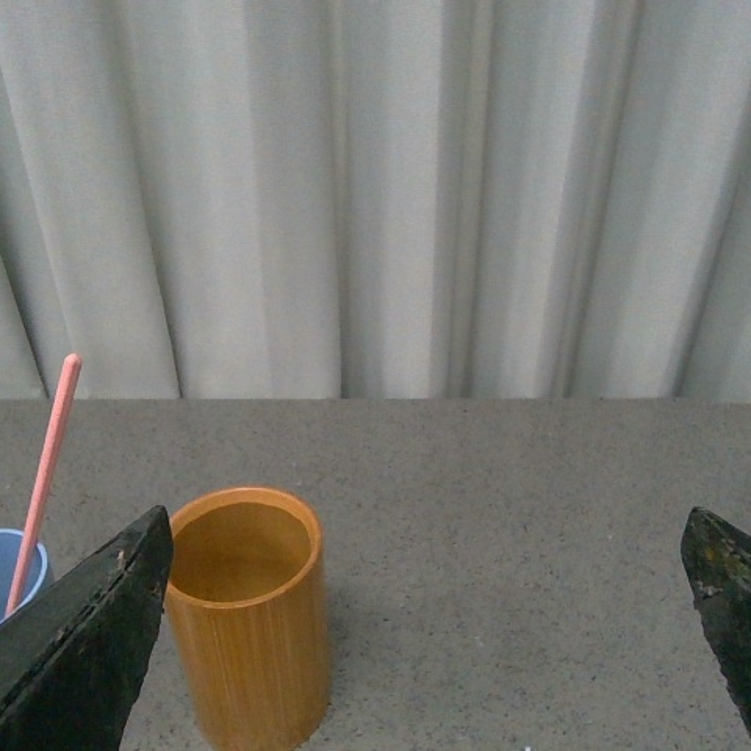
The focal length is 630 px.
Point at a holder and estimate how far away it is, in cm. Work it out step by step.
Pixel: (246, 615)
Edges: (170, 624), (325, 615)
Apparent size = √((325 − 170)² + (624 − 615)²) = 155 px
Real size ≈ 7.5 cm
Depth = focal length × real size / apparent size = 630 × 7.5 / 155 = 30.5 cm
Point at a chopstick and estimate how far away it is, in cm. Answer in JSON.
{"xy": [44, 481], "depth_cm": 31.0}
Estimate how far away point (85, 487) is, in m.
0.535
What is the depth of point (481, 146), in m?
0.567
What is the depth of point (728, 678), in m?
0.089
